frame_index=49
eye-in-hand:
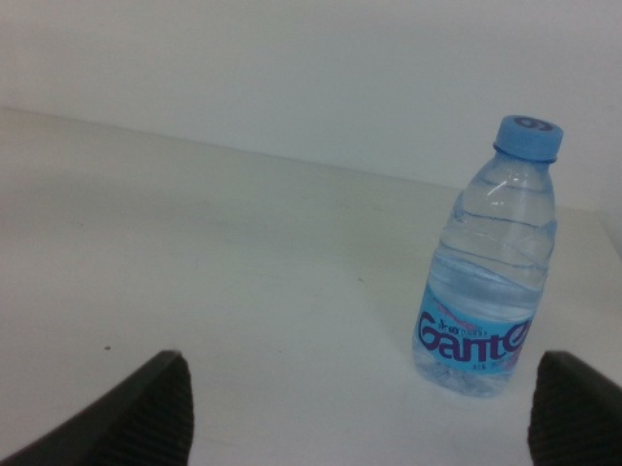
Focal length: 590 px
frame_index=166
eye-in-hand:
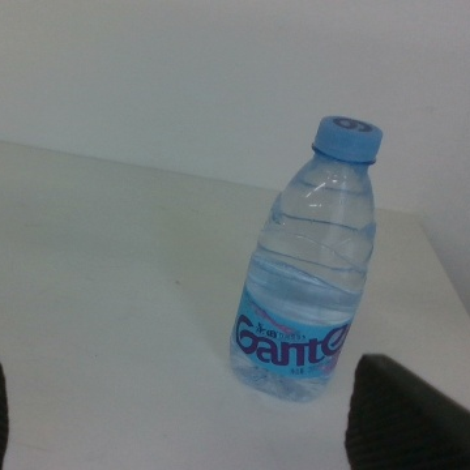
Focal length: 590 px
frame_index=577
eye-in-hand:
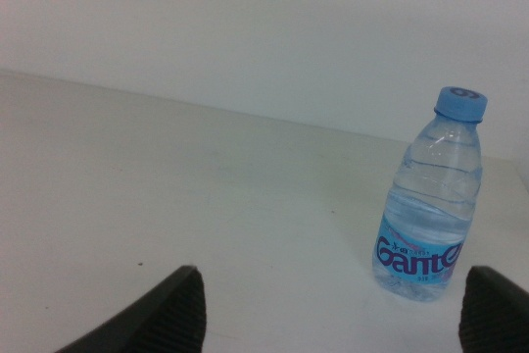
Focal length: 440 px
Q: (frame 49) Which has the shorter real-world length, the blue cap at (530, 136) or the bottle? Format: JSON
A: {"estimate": "blue cap"}
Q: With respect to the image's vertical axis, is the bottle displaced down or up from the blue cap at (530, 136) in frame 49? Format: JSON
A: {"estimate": "down"}
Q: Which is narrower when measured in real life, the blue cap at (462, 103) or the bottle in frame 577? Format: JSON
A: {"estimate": "blue cap"}
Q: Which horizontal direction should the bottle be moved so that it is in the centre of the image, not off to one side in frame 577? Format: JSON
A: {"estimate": "left"}
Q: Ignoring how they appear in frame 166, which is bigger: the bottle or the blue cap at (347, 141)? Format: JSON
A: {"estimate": "bottle"}
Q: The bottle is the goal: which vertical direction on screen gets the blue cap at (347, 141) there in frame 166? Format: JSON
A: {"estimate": "down"}
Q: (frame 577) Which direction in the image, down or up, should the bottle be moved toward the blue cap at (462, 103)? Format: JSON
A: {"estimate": "up"}
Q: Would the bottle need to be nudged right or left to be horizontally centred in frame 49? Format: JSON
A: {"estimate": "left"}
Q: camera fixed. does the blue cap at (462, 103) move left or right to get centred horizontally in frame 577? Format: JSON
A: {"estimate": "left"}
